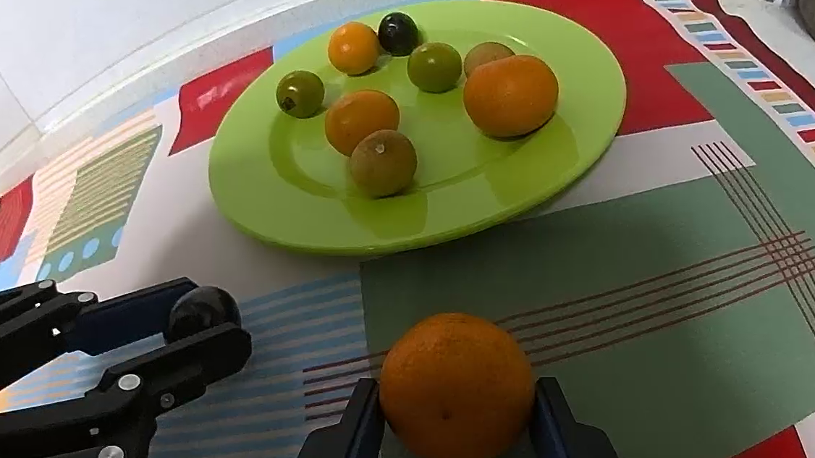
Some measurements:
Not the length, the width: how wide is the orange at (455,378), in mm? Close to 38 millimetres.
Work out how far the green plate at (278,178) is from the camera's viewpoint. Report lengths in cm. 19.9 centimetres or so.
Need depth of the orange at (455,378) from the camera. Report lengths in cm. Its depth is about 10.1 centimetres.
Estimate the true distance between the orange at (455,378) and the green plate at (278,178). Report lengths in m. Roughly 0.147 metres.
